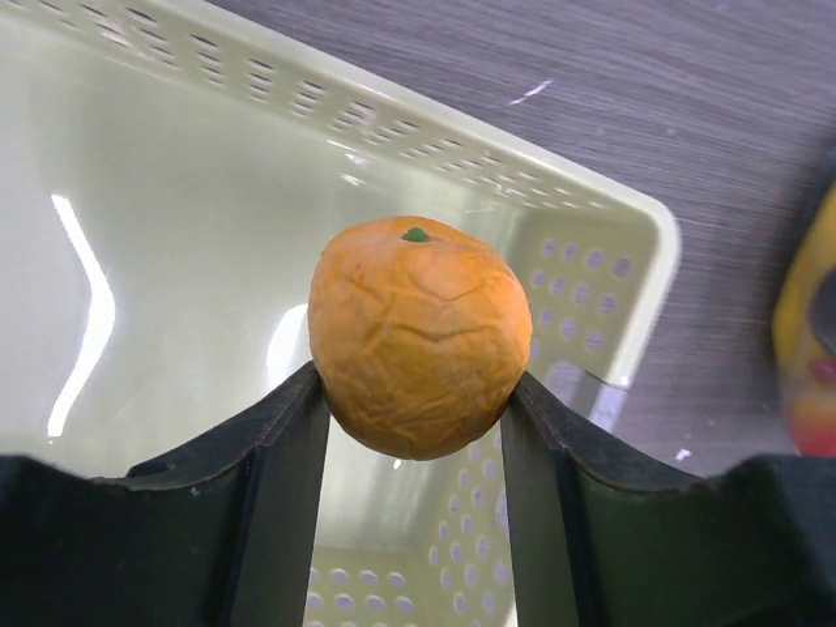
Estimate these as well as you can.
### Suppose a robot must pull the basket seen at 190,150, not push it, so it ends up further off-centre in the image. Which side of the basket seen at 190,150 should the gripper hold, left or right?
left

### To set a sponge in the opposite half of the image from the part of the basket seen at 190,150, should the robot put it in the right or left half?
right

